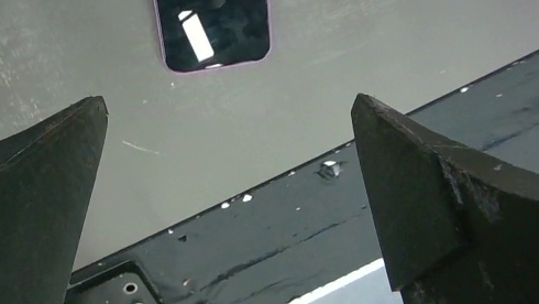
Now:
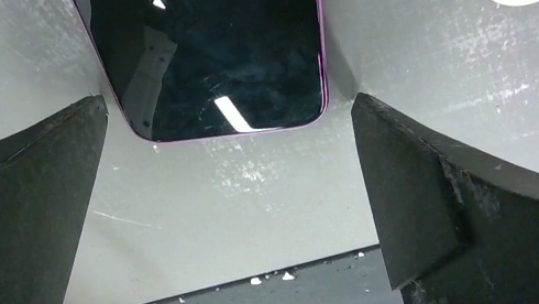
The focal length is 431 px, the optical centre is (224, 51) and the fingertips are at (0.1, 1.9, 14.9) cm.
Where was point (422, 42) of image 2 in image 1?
[314, 15]
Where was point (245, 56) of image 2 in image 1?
[232, 15]
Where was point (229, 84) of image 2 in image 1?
[222, 31]
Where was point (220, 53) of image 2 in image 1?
[220, 11]
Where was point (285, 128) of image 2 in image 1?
[247, 62]
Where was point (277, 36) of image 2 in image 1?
[248, 4]
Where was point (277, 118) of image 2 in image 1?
[246, 52]
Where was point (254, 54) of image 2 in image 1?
[236, 14]
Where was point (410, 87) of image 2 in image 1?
[312, 42]
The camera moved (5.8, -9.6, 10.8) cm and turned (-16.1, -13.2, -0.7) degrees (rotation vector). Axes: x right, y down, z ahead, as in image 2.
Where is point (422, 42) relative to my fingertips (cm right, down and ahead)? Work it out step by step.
Match in image 1: (314, 15)
Lens distortion: small
Without the rotation = (314, 15) rotated by (16.1, 13.2, 0.7) degrees = (438, -121)
Disparity in y = -121 - 42 = -163 px
Pixels from centre = -121 - 51 = -172 px
Depth = (focal length × move down - pixels from centre × move ahead) / disparity = (431 × (-9.6) - (-172) × 10.8) / (-163) = (-4137.6 - (-1857.6)) / (-163) = -2280 / (-163) = 14.0 cm
Right of the camera = (x - centre x) × depth / focal length = (422 - 224) × 14.0 / 431 = 6.4 cm
Down from the camera = (y - centre y) × depth / focal length = (42 - 51) × 14.0 / 431 = -0.3 cm
Offset = (right, down, depth) - fingertips = (6.4, -0.3, 14.0) - (0.1, 1.9, 14.9) = (6.3, -2.2, -0.9) cm
Between the fingers? no
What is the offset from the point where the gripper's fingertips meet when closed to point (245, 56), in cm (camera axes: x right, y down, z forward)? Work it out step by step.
Match in image 1: (232, 15)
Lens distortion: small
Without the rotation = (232, 15) rotated by (16.1, 13.2, 0.7) degrees = (340, -117)
Disparity in y = -117 - 56 = -173 px
Pixels from centre = -117 - 51 = -168 px
Depth = (focal length × move down - pixels from centre × move ahead) / disparity = (431 × (-9.6) - (-168) × 10.8) / (-173) = (-4137.6 - (-1814.4)) / (-173) = -2323.2 / (-173) = 13.4 cm
Right of the camera = (x - centre x) × depth / focal length = (245 - 224) × 13.4 / 431 = 0.7 cm
Down from the camera = (y - centre y) × depth / focal length = (56 - 51) × 13.4 / 431 = 0.2 cm
Offset = (right, down, depth) - fingertips = (0.7, 0.2, 13.4) - (0.1, 1.9, 14.9) = (0.6, -1.7, -1.5) cm
Between the fingers? no
